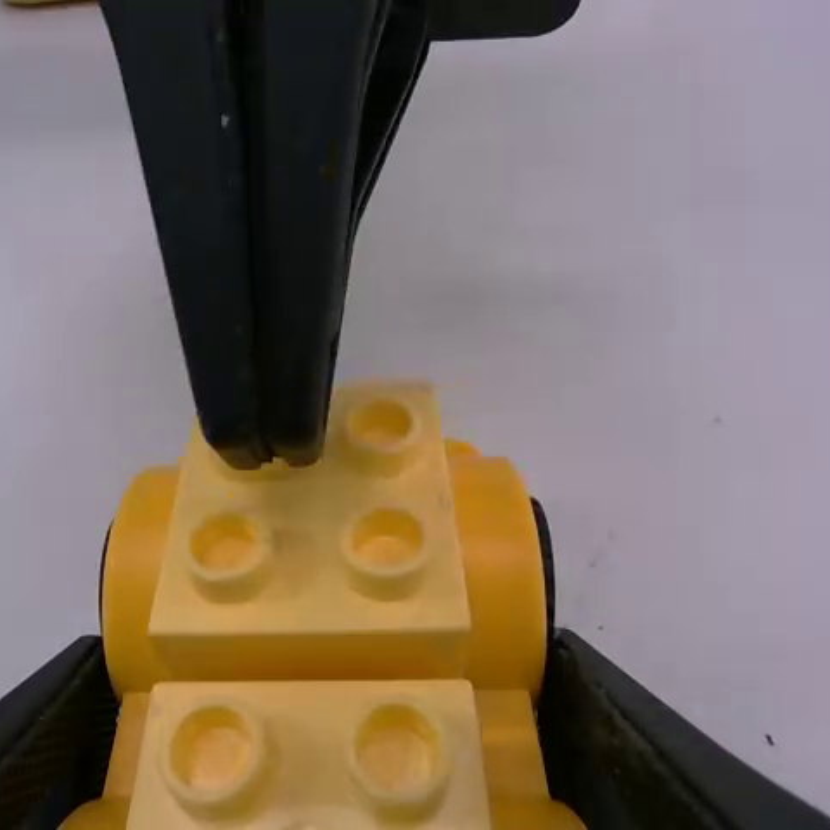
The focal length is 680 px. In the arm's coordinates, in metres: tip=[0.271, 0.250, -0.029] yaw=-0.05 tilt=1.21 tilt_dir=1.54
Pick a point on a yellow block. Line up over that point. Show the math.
Yellow block: at (319, 571)
Where the gripper would land: (323, 671)
Gap right in the image ≈ 0.002 m
Gap up in the image ≈ -0.001 m
Image right, in the arm's axes = (cos(yaw), sin(yaw)) = (cos(-0.05), sin(-0.05)) = (0.999, -0.050)
Image up, in the arm's axes = (-sin(yaw), cos(yaw)) = (0.050, 0.999)
Move = gap right × image right + gap up × image up = 0.002 × (0.999, -0.050) + (-0.001) × (0.050, 0.999) = (0.002, -0.001) m
Target = tip + move = (0.271, 0.250) + (0.002, -0.001) = (0.273, 0.249) m
Length of the move = √(0.002² + (-0.001)²) = 0.002 m
Lined up already (within 0.02 m)? 0.002 < 0.02, so yes
